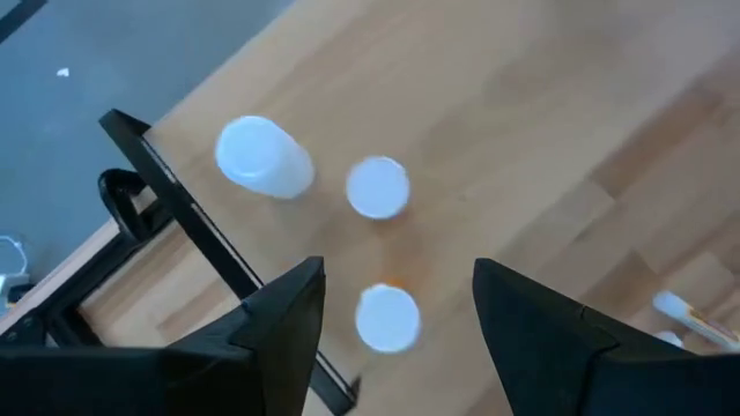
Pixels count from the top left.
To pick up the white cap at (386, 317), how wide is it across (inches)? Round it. 1
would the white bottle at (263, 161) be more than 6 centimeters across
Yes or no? No
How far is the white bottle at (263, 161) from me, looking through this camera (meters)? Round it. 0.16
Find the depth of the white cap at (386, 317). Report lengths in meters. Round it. 0.15
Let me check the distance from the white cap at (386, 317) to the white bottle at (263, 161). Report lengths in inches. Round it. 3
